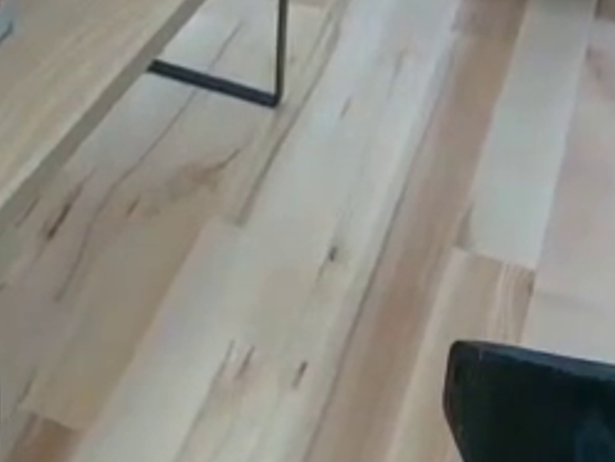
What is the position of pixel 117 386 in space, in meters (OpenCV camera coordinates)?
(-0.095, 0.077, 0.387)

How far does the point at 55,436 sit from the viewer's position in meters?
0.366

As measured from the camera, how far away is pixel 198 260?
1.464 ft

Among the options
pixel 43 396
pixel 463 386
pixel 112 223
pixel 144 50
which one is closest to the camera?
pixel 463 386

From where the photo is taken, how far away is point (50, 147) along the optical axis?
283 millimetres

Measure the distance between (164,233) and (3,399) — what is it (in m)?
0.134

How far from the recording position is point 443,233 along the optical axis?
0.475 meters

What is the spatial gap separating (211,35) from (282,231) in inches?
7.69

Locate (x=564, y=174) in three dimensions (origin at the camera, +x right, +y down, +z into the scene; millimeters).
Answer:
(148, -33, 515)

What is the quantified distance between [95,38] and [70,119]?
0.169 feet

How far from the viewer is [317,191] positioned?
0.489 m

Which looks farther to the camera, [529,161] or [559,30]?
[559,30]

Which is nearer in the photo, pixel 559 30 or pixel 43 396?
pixel 43 396

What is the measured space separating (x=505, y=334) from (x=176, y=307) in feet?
0.551

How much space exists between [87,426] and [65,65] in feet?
0.562

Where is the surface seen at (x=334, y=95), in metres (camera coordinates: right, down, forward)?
(0.015, -0.090, 0.549)

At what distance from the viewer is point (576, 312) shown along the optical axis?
0.445 metres

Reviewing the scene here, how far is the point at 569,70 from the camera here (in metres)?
0.583

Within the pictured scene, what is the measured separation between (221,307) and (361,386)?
8.3 centimetres

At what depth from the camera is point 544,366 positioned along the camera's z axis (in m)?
0.093

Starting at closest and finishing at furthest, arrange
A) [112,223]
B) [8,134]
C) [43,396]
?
1. [8,134]
2. [43,396]
3. [112,223]

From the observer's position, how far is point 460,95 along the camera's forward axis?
0.557m
